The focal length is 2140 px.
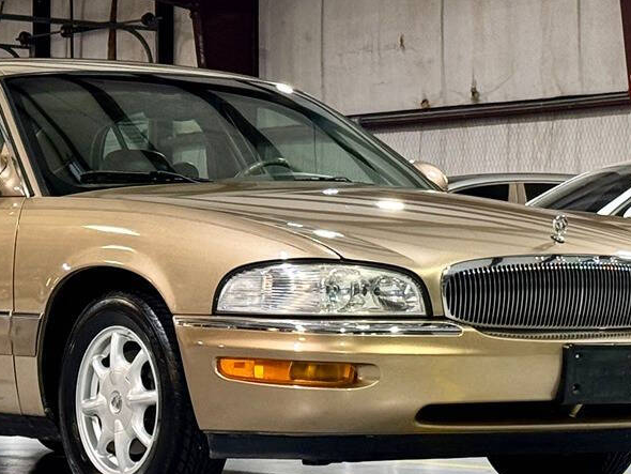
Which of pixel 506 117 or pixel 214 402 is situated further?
pixel 506 117

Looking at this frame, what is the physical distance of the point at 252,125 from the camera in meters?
7.52

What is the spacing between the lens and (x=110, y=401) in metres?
6.38

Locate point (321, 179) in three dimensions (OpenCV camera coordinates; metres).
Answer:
(0.02, -0.20, 7.33)

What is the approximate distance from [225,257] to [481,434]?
90 centimetres

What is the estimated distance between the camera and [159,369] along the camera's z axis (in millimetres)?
6198

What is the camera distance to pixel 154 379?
6.27 m

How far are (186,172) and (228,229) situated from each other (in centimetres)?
97

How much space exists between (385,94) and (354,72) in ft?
2.10

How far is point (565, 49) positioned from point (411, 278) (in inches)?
697

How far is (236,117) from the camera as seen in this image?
7526 mm

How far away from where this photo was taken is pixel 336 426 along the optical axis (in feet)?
19.8

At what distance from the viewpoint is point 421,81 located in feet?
83.0

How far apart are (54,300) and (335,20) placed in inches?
793

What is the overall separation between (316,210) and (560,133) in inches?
698

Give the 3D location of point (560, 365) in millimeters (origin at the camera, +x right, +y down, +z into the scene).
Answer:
(708, 371, 6262)

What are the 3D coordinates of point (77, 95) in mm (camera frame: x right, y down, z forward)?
(-810, -481, 7268)

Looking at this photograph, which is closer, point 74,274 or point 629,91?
point 74,274

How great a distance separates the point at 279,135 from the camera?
294 inches

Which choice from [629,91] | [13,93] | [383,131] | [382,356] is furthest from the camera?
[383,131]

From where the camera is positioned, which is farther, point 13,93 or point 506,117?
point 506,117

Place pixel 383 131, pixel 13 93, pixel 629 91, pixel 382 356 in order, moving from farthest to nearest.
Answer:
pixel 383 131
pixel 629 91
pixel 13 93
pixel 382 356

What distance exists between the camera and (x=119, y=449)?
21.0ft
